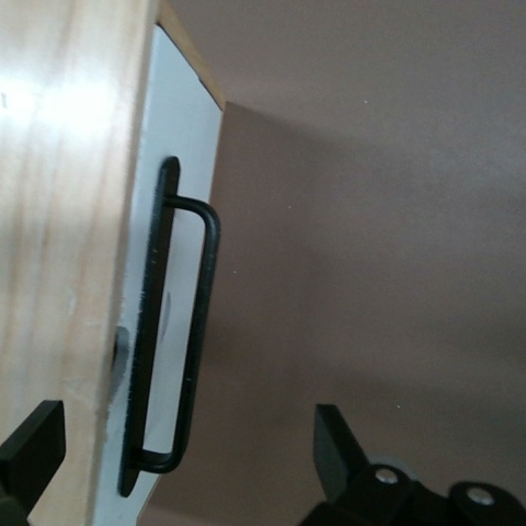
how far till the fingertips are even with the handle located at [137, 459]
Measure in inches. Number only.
3.1
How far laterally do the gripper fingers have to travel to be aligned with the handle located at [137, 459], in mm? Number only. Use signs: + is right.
-36
